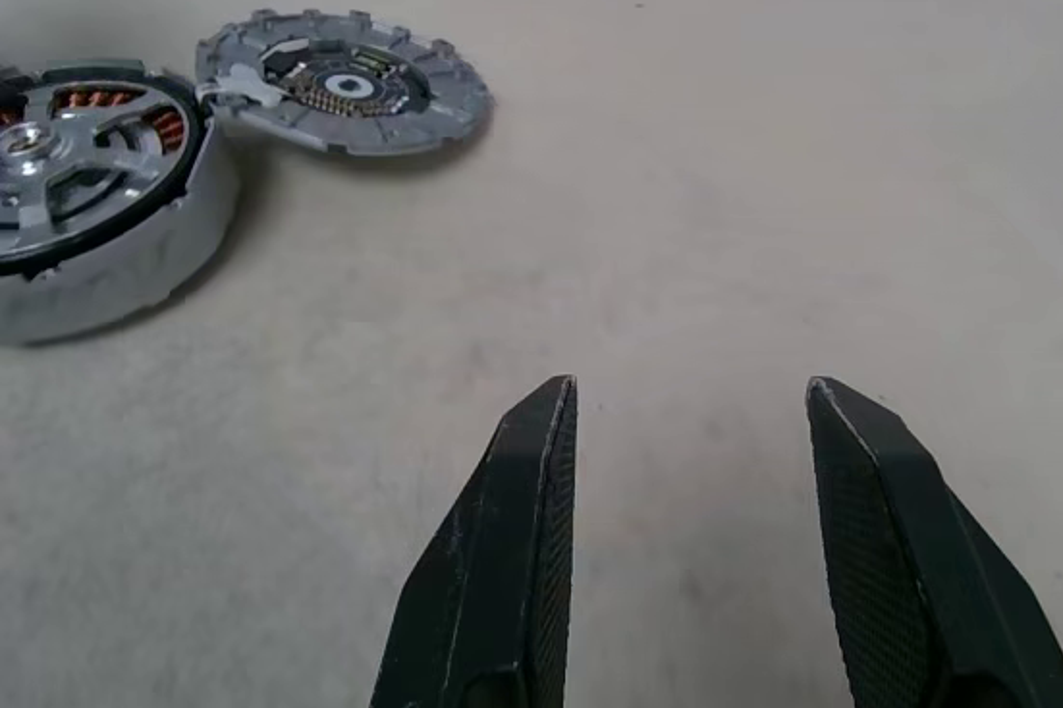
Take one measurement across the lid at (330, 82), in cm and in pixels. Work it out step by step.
Physical size: about 8.0 cm
Endpoints: (198, 77), (487, 89)
Size in the image = sqrt((487 - 198)^2 + (89 - 77)^2) = 289 px
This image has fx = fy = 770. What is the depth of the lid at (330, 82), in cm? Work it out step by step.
Distance from the camera = focal length * physical size / size in the image = 770 * 8.0 / 289 = 21.3 cm
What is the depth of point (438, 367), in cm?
17.9
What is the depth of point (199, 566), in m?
0.143
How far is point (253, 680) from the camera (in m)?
0.131
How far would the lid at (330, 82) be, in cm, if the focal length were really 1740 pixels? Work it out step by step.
Distance from the camera = focal length * physical size / size in the image = 1740 * 8.0 / 289 = 48.2 cm
